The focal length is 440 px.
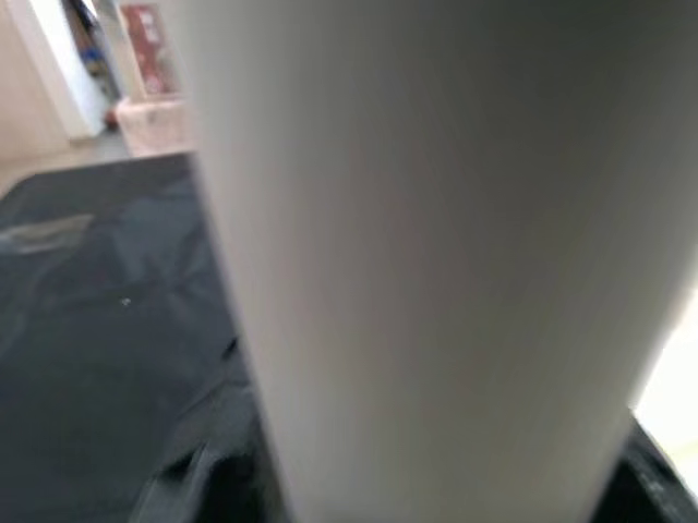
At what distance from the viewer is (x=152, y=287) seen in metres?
0.347

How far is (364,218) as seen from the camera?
4.4cm

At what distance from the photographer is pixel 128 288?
1.144 ft

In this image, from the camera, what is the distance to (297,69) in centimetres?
4.0

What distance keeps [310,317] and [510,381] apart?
25 millimetres

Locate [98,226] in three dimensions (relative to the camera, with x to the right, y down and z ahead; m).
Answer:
(-0.246, -0.031, 0.433)

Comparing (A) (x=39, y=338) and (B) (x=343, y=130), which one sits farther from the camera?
(A) (x=39, y=338)

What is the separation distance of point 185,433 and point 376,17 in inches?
2.30

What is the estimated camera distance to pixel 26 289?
360 millimetres

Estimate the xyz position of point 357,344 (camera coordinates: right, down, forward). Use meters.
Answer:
(0.001, 0.010, 0.052)

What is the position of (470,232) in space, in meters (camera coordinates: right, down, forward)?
(0.012, -0.002, 0.043)

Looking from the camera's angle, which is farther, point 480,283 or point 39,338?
point 39,338

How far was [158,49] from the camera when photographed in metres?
0.899

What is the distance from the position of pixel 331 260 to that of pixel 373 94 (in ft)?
0.057

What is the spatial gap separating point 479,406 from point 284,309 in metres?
0.027

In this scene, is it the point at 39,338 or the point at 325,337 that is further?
the point at 39,338

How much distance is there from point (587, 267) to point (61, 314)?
376 millimetres

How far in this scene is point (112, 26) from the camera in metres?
0.884

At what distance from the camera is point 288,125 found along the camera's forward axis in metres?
0.042

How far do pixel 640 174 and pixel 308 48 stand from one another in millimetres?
33

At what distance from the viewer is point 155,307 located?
32.7 centimetres
